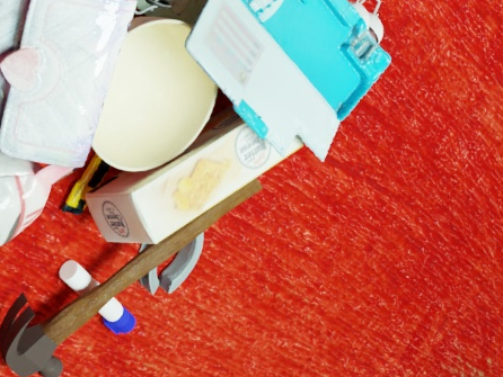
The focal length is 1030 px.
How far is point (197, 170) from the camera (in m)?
1.022
